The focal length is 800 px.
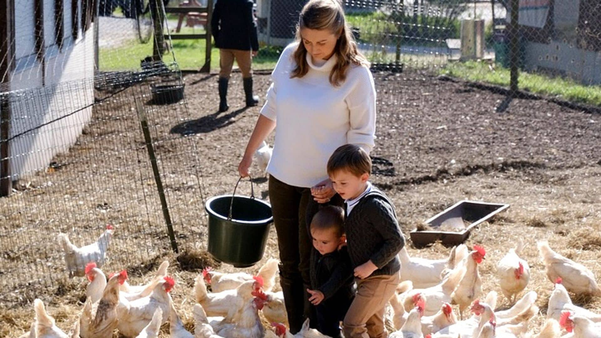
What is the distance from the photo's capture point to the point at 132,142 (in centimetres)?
933

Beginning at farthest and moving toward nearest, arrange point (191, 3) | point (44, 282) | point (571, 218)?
point (191, 3) > point (571, 218) > point (44, 282)

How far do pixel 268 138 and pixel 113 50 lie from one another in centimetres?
553

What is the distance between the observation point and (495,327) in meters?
3.84

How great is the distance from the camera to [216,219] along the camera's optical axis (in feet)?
14.3

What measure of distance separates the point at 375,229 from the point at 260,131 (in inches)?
34.1

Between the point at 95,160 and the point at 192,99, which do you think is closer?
the point at 95,160

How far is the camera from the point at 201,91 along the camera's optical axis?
42.9 feet

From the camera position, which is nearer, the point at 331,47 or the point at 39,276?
the point at 331,47

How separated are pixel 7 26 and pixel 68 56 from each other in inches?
113

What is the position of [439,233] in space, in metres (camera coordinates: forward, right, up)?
(6.09, 1.06, -0.49)

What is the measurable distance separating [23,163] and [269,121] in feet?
14.1

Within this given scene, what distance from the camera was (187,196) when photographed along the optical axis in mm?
7273

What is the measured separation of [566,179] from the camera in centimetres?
809

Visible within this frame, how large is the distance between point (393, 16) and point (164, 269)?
8.00 meters

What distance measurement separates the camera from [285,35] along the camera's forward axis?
18.4m

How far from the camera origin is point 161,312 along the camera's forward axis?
4027 mm

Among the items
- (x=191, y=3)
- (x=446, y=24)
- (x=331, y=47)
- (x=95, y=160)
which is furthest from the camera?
(x=191, y=3)

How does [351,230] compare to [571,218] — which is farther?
[571,218]

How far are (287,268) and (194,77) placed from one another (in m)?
10.7

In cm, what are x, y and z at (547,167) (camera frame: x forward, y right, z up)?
(854, 264, 2)

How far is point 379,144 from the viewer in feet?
30.6

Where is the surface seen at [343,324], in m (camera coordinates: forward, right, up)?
(3.69, 0.20, -0.72)
